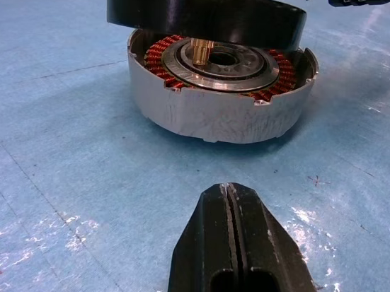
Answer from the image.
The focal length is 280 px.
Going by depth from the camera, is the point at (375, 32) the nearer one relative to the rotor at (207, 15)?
no

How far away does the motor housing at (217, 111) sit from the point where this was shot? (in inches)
4.6 in

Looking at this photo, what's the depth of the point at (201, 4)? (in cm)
9.5 cm

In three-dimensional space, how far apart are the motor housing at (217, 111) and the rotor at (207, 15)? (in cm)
3.6 cm

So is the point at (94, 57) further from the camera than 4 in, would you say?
yes

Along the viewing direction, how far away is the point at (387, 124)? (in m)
0.166 m

